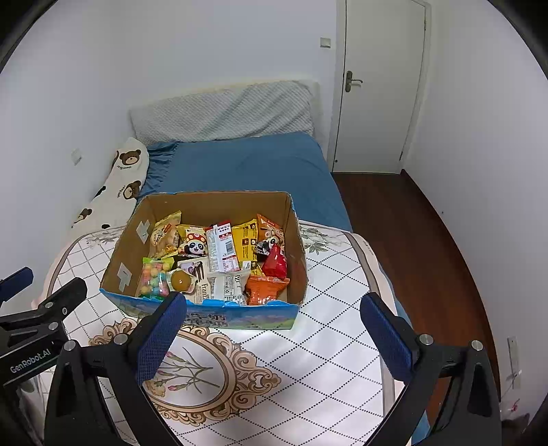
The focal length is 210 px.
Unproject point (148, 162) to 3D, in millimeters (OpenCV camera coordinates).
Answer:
(-907, -504, 1305)

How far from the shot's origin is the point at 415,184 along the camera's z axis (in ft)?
6.102

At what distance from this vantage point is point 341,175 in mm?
1967

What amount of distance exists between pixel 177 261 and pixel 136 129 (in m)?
1.663

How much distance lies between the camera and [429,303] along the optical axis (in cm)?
109.4

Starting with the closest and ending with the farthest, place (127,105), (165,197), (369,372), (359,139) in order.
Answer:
(369,372)
(165,197)
(127,105)
(359,139)

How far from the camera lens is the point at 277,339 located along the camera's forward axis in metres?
0.342

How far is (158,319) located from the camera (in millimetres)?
80

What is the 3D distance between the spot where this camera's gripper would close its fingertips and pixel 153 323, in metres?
0.076

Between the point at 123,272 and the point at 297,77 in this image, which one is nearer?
the point at 123,272

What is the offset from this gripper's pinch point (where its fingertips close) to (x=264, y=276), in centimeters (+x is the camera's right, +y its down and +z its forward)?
(-1.6, 4.7, 25.8)

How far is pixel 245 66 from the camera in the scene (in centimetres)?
122.0

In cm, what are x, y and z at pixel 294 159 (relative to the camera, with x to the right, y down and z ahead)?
(14.2, -46.8, 131.0)

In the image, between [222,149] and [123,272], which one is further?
[222,149]

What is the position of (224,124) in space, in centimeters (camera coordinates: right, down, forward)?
(-37.4, -84.3, 148.8)

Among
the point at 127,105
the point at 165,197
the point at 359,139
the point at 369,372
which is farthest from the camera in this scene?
the point at 359,139

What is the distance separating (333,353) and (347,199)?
5.236ft

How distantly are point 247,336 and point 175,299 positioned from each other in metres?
0.288

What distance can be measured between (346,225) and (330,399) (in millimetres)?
812

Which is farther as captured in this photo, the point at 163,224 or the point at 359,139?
the point at 359,139

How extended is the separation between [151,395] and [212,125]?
1.694 meters

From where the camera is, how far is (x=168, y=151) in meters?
1.444

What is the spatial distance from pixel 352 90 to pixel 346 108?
0.189 m

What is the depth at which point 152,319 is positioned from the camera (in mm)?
79

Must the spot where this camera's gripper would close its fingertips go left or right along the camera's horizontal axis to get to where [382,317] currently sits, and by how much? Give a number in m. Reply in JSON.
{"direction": "right", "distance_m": 0.050}

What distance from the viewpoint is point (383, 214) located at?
1628 mm

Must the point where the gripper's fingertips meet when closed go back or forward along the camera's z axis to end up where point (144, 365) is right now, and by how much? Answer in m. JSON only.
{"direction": "back", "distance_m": 0.070}
